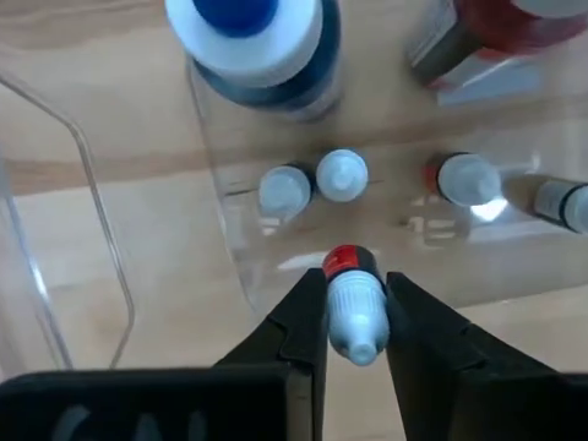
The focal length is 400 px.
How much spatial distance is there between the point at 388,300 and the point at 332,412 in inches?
4.92

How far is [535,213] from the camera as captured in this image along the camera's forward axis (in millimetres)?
158

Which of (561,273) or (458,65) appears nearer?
(458,65)

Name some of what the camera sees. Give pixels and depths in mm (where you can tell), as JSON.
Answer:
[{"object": "white cap", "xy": [255, 49], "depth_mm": 69}, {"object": "red band", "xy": [341, 260]}]

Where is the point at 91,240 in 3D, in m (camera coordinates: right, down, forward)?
(-0.092, 0.009, 0.190)

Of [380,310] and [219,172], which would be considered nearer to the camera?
[380,310]

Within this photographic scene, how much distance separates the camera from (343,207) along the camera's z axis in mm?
171

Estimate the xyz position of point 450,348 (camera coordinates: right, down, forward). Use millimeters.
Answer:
(26, 21, 64)

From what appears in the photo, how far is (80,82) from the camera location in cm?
17.7

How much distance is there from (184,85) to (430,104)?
103 millimetres

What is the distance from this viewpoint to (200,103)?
0.17 meters

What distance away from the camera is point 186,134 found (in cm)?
17.5

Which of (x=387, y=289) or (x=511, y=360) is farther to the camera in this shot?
(x=387, y=289)

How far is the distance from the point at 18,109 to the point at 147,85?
0.06 metres

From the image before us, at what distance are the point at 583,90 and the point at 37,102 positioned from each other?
0.23 metres

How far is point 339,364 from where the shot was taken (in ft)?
0.61

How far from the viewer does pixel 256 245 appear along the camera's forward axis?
0.18 m

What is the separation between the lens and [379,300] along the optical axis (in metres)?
0.09
